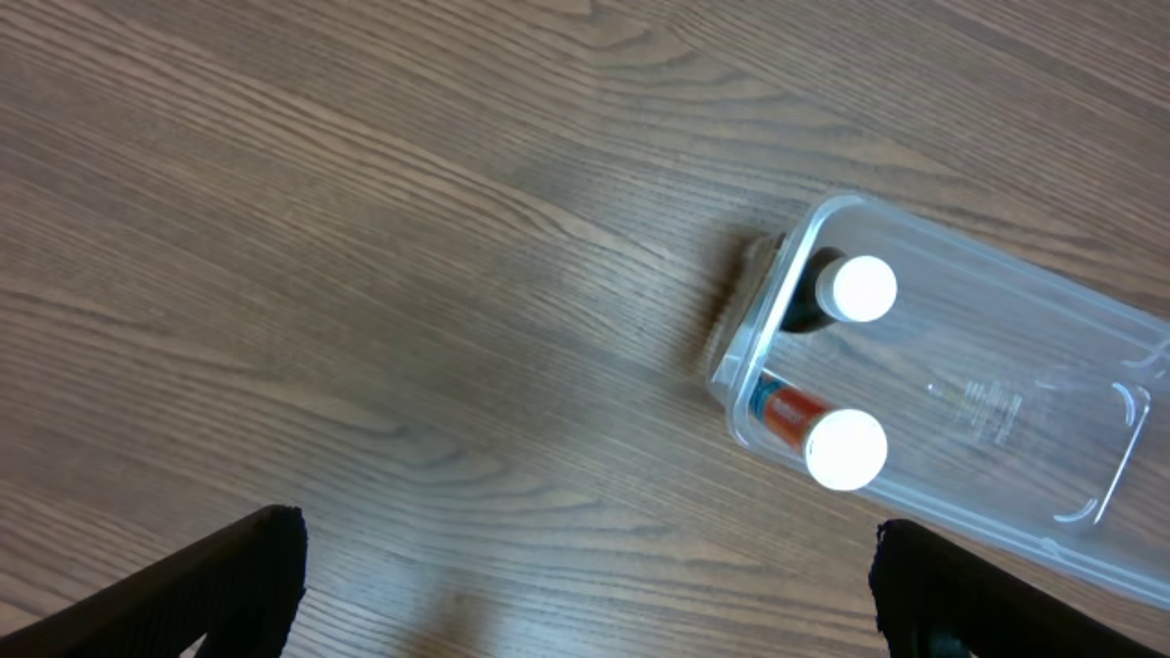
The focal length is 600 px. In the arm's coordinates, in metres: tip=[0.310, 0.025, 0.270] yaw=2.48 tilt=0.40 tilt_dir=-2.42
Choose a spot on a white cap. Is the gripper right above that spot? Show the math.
White cap: pixel (847, 448)
Where the gripper would land: (549, 357)
Error right in the picture: about 0.118 m
Error up in the picture: about -0.022 m
Picture right, in the arm's axes = (cos(yaw), sin(yaw)) = (cos(2.48), sin(2.48)) = (-0.789, 0.614)
Picture up, in the arm's axes = (-sin(yaw), cos(yaw)) = (-0.614, -0.789)
Move = error right * picture right + error up * picture up = 0.118 * (-0.789, 0.614) + (-0.022) * (-0.614, -0.789) = (-0.080, 0.090) m
Target = tip + move = (0.310, 0.025) + (-0.080, 0.090) = (0.230, 0.115) m
Length of the move = sqrt((-0.080)^2 + 0.090^2) = 0.120 m
Lined up (within 0.02 m)? 0.120 >= 0.02, so no
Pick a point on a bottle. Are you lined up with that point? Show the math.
Bottle: pixel (847, 286)
Where the gripper would land: (549, 357)
Error right in the picture: about 0.129 m
Error up in the picture: about 0.045 m
Picture right, in the arm's axes = (cos(yaw), sin(yaw)) = (cos(2.48), sin(2.48)) = (-0.789, 0.614)
Picture up, in the arm's axes = (-sin(yaw), cos(yaw)) = (-0.614, -0.789)
Move = error right * picture right + error up * picture up = 0.129 * (-0.789, 0.614) + 0.045 * (-0.614, -0.789) = (-0.129, 0.044) m
Target = tip + move = (0.310, 0.025) + (-0.129, 0.044) = (0.181, 0.069) m
Length of the move = sqrt((-0.129)^2 + 0.044^2) = 0.136 m
Lined up (within 0.02 m)? 0.136 >= 0.02, so no
